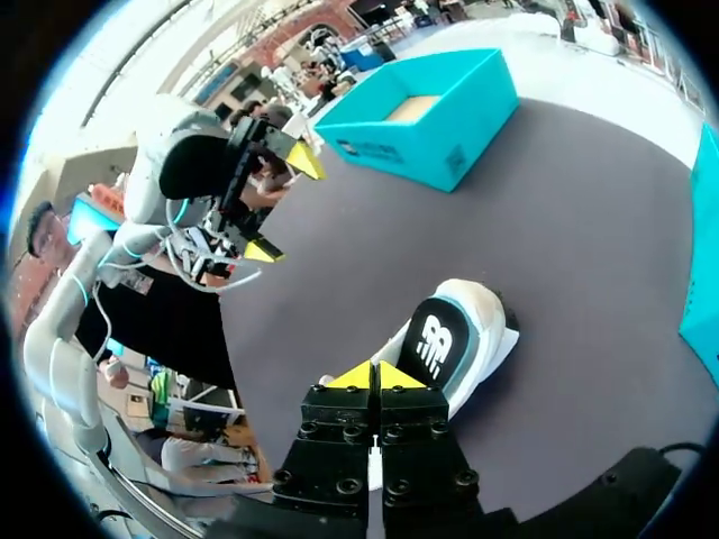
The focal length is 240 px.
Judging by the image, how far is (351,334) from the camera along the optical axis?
35.8 cm

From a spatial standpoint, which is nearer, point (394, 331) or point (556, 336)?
point (556, 336)

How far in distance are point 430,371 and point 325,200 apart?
490mm

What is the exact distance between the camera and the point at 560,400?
0.548 feet

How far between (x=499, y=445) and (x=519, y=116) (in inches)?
21.33

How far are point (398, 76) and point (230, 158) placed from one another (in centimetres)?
57.2

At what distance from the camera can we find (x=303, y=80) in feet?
11.362

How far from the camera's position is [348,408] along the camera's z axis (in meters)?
0.067

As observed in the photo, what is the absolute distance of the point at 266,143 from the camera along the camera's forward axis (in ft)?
0.579

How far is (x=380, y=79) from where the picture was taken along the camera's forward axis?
48.2 centimetres

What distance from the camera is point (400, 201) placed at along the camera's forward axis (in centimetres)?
40.8

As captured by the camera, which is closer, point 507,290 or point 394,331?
point 507,290

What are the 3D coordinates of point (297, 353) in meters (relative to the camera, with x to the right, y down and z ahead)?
(-0.149, 0.145, 0.412)

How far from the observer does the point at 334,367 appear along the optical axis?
1.149ft

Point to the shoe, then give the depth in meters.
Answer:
(449, 343), 0.182 meters

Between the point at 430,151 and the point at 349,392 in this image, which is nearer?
the point at 349,392

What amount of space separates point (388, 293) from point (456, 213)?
15.8cm

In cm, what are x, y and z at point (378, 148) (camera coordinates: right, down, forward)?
(0.3, -22.8, 37.9)
